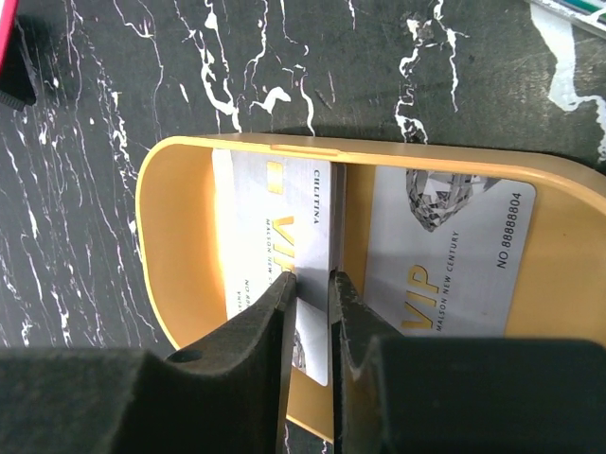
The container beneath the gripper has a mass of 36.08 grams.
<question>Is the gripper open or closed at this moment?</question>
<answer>The gripper appears to be nearly closed, with its fingertips close together.</answer>
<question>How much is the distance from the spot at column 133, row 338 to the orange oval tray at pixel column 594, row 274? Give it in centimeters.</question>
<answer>around 30.8 cm</answer>
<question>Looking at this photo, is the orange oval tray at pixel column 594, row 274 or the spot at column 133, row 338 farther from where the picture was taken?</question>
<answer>the spot at column 133, row 338</answer>
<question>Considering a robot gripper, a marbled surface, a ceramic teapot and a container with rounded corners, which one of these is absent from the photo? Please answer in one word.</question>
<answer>Teapot</answer>
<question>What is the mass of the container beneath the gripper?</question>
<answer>The mass of the container is 36.08 grams.</answer>
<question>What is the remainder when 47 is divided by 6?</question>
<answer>The remainder when 47 is divided by 6 is 5.</answer>
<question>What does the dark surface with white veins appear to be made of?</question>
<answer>Marble or a marble-look material</answer>
